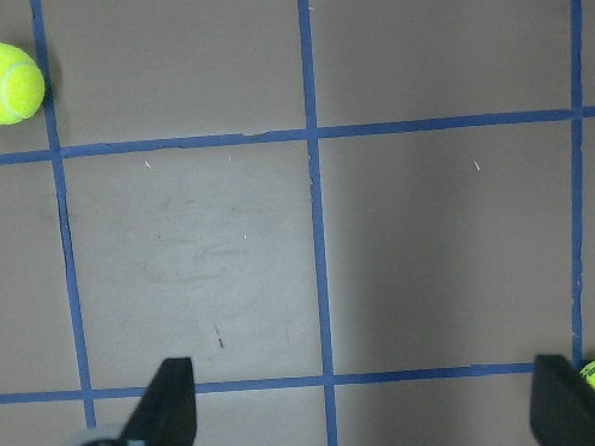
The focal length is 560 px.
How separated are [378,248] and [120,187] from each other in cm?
25.0

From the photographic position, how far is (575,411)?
0.376ft

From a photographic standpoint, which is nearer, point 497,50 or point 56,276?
point 497,50

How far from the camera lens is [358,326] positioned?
539 mm

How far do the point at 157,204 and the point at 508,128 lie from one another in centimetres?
33.2

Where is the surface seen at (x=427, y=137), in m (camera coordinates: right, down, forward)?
(0.119, -0.079, 0.512)

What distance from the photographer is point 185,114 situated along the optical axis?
52.3cm

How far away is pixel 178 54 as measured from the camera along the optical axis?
517mm

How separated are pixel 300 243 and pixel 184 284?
119 millimetres

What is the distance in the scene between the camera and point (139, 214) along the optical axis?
1.767 feet

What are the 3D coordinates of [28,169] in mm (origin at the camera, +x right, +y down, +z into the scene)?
(-253, -50, 540)

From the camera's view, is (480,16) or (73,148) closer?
(480,16)

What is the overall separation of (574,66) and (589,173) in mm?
98

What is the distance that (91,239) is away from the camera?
54.5 centimetres

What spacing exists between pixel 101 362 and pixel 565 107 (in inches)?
19.81

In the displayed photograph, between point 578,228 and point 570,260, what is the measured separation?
0.103 feet

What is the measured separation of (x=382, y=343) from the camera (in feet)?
1.77

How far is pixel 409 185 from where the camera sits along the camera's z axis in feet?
1.70

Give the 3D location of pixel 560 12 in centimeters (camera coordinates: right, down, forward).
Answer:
(23.4, -18.7, 49.0)

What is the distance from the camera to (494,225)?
20.39 inches
